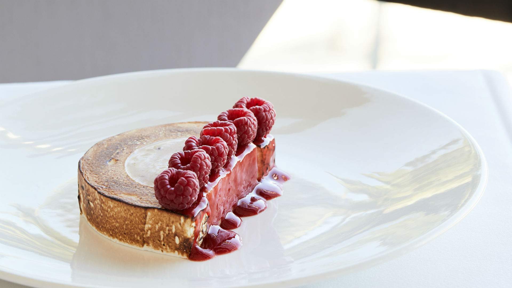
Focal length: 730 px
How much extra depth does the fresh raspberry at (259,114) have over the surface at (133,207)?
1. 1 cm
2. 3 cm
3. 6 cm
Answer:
3
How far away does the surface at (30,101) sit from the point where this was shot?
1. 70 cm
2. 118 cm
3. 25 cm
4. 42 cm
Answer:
4
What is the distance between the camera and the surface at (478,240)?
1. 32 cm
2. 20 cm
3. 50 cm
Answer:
1
